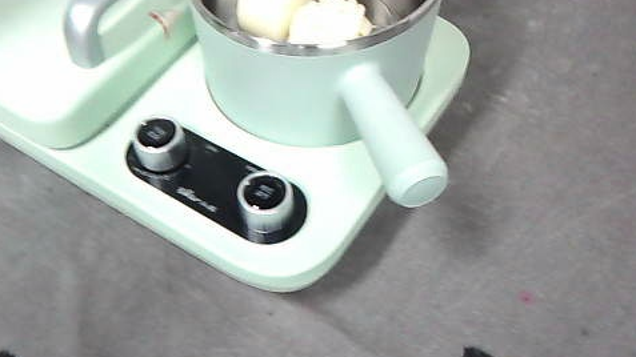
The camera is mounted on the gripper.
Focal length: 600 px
Estimate the physical length of the long straight handle at (394, 135) from the picture. Use a full sentence. Answer: Along its longest axis, the long straight handle at (394, 135) measures 0.086 metres.
Which object lies further away from the lens, the flat grill plate at (28, 28) or the long straight handle at (394, 135)? Use a full sentence. Answer: Between the flat grill plate at (28, 28) and the long straight handle at (394, 135), the more distant from the lens is the flat grill plate.
Determine whether the long straight handle at (394, 135) is wider than 0.01 metres. Answer: yes
What's the depth to the ridged bun at (332, 20)? Use a full sentence. Answer: The ridged bun at (332, 20) has a depth from the camera of 0.377 metres.
